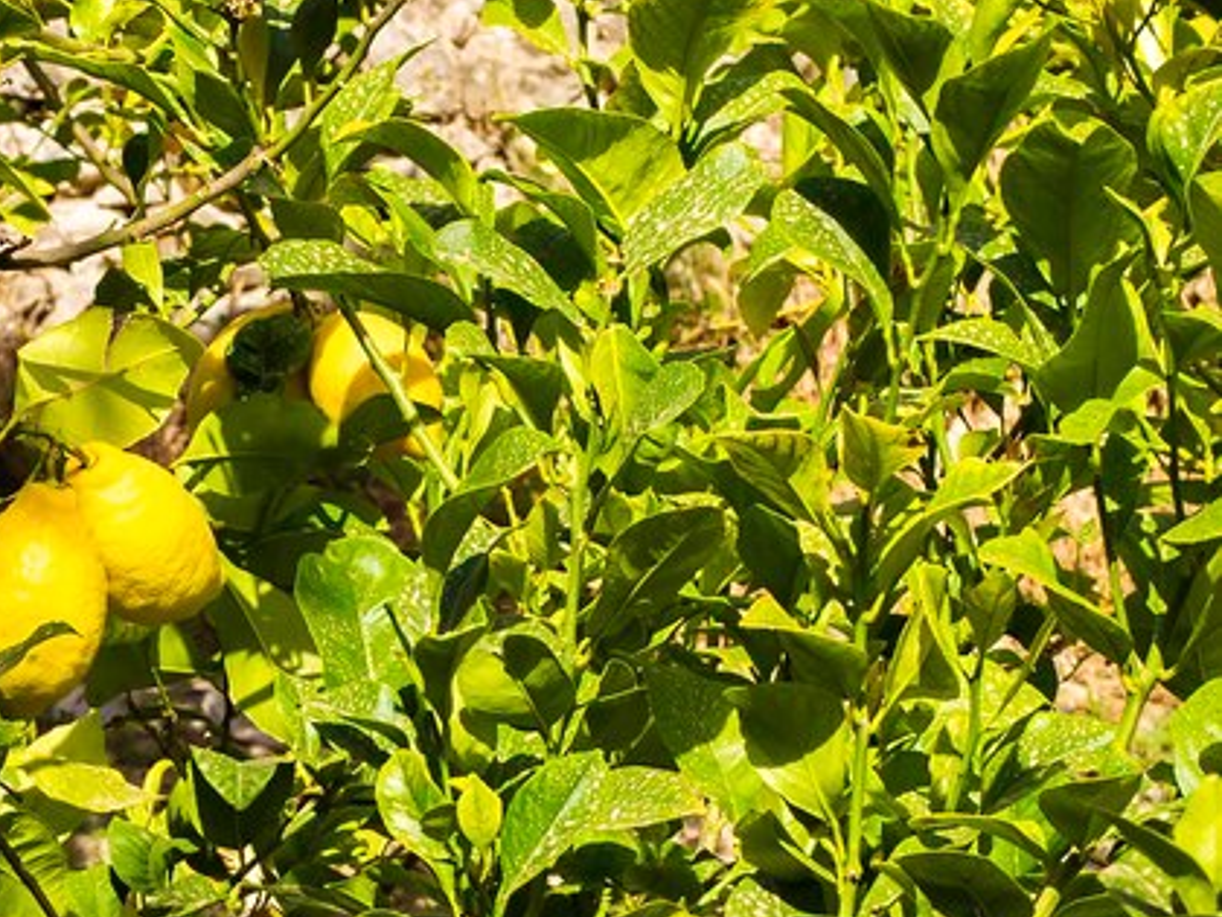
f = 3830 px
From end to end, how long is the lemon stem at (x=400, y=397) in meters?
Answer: 0.09 m
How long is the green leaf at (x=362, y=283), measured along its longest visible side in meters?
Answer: 0.09 m
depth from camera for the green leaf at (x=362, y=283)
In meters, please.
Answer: 1.53 m
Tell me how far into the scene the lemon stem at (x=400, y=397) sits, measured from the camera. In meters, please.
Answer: 1.62 m
